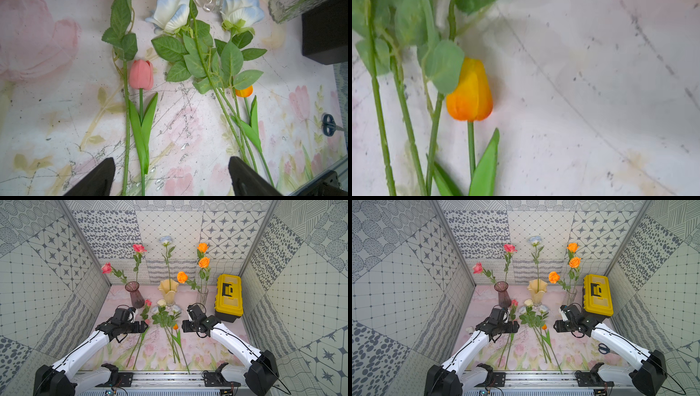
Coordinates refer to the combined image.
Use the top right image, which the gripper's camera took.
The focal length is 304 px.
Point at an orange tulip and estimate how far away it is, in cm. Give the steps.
Location: (469, 92)
Endpoints: (460, 121), (485, 71)
Apparent span = sqrt((485 - 460)**2 + (121 - 71)**2) = 56 px
Real span ~ 3.9 cm
Distance from the camera = focal length * real span / apparent span = 304 * 3.9 / 56 = 21.2 cm
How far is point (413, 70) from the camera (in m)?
0.270
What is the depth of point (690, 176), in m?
0.204
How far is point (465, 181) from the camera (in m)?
0.252
